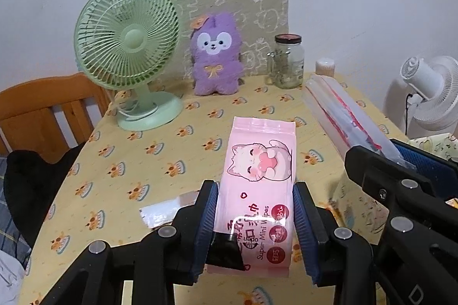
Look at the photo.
Query: Which side should I shove the cloth at <124, 172> from, left or right, so it slides out of the frame across the closer side edge?
Result: Right
Query: Would the cloth at <124, 172> sit on the right once the photo is rotated through 180 degrees?
Result: Yes
